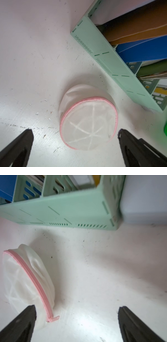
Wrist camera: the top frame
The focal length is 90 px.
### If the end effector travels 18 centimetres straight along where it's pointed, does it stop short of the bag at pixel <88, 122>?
no

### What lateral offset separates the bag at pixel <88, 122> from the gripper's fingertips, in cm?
right: 3.2 centimetres

